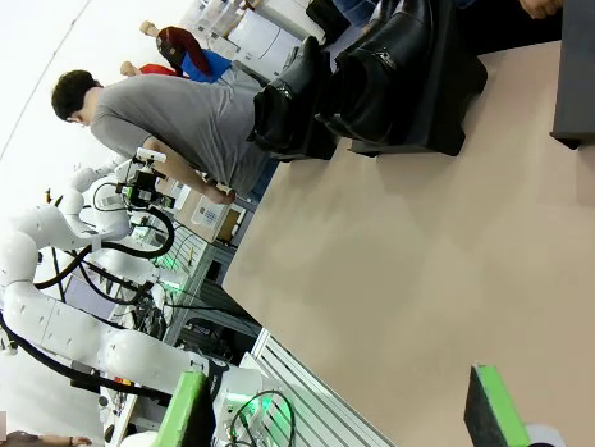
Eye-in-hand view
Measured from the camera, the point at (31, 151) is 129 inches away.
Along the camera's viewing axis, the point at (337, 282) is 30 inches out.
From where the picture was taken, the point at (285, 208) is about 43 inches away.
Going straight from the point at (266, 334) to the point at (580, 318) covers 36 inches.
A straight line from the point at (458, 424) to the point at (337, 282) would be 14 inches long.
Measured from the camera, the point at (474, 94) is 27 inches away.
